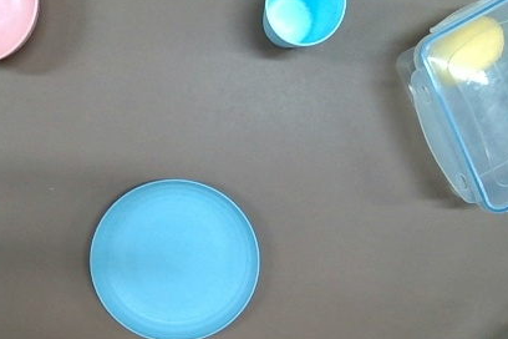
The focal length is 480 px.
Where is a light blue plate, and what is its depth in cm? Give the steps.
Location: (176, 253)
Opposite edges: (90, 261), (259, 261)
Size in the image = 259 − 90 = 169 px
Physical size ≈ 20.3 cm
Distance = focal length × physical size / size in the image = 480 × 20.3 / 169 = 57.7 cm
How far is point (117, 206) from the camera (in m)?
0.567
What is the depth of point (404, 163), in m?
0.572
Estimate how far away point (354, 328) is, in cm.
61.2
